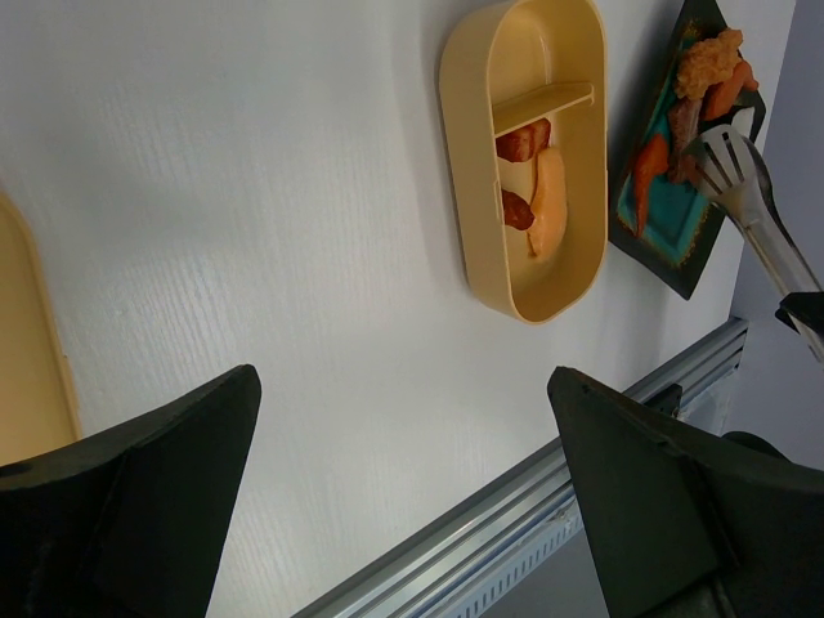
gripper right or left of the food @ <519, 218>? Left
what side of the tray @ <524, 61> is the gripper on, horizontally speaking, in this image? Left
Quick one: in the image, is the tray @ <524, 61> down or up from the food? Up
